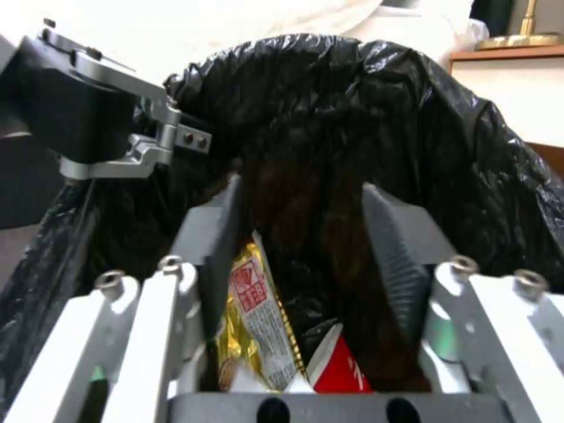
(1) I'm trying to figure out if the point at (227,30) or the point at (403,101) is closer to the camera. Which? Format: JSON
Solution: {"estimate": "point at (403,101)"}
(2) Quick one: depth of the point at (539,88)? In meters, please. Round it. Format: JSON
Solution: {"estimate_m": 0.62}
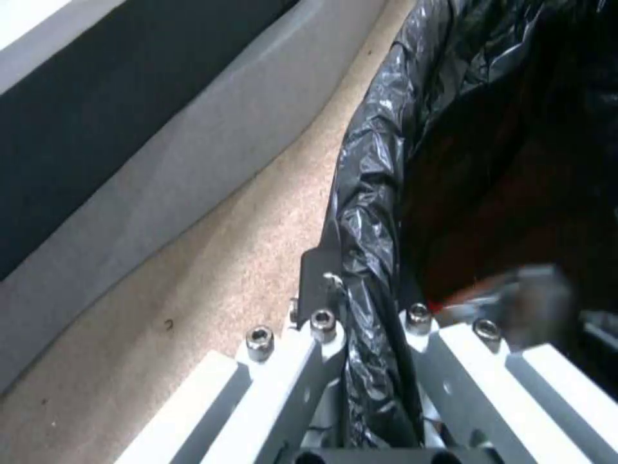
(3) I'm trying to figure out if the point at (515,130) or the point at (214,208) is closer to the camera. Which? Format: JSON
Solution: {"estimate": "point at (515,130)"}
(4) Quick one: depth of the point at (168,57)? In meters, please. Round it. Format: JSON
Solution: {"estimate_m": 0.40}
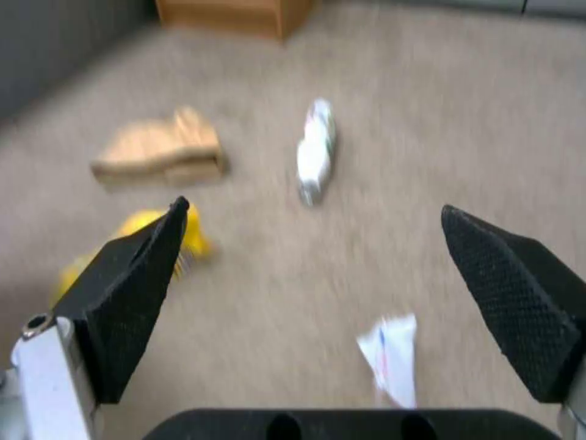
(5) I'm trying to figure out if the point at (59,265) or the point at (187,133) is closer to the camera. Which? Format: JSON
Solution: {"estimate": "point at (59,265)"}
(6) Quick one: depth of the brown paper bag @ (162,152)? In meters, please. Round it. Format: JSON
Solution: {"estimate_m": 0.47}
